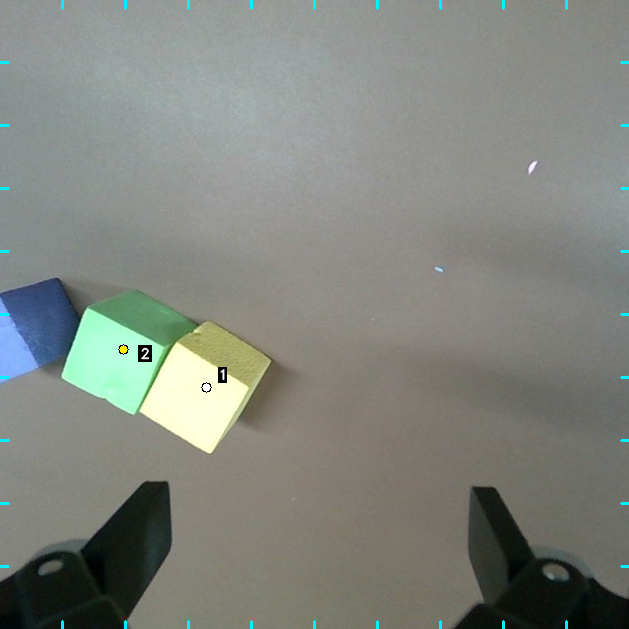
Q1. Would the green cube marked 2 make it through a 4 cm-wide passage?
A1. nope

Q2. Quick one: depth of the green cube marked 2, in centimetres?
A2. 34.8

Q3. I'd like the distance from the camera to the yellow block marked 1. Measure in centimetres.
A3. 34.8

